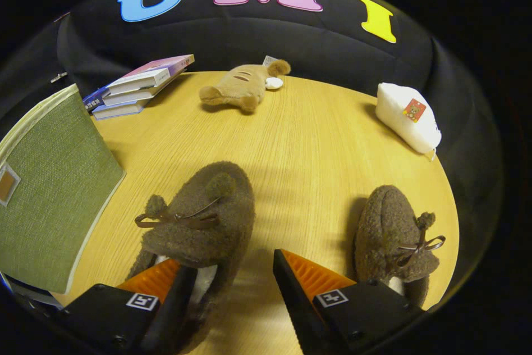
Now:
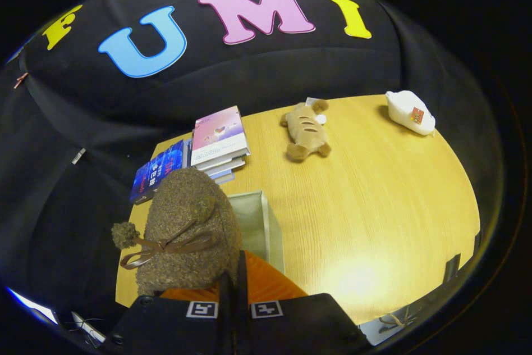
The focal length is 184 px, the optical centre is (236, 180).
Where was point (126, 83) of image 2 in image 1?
[119, 26]
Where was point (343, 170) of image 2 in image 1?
[257, 133]
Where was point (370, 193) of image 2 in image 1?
[278, 172]
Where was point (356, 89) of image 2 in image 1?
[351, 84]
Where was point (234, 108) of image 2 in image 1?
[189, 56]
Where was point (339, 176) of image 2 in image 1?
[245, 137]
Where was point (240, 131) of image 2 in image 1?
[166, 67]
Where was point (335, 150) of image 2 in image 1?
[267, 113]
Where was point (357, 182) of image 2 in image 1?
[267, 152]
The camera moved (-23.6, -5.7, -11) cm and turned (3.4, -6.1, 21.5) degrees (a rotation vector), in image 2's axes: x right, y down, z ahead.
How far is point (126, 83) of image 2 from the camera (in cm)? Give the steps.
In image 1: (119, 26)
Lens distortion: too large to triangulate
Depth ~ 55.6 cm
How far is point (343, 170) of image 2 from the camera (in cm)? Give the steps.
In image 1: (257, 133)
Lens distortion: too large to triangulate
Depth ~ 41.1 cm
